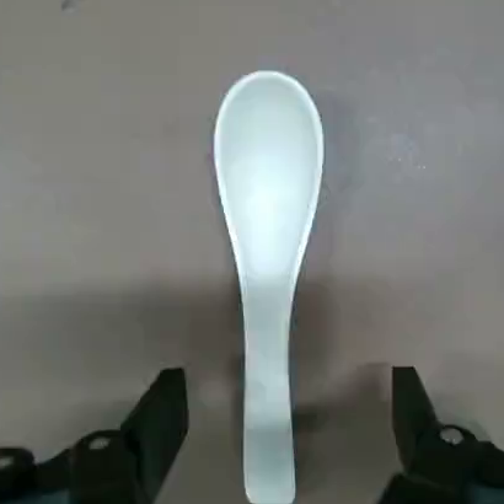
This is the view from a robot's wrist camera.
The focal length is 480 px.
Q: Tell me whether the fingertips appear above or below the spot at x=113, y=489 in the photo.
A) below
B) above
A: B
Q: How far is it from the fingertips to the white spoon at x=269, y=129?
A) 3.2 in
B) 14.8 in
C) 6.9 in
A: A
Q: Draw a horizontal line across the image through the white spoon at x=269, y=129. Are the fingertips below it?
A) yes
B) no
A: A
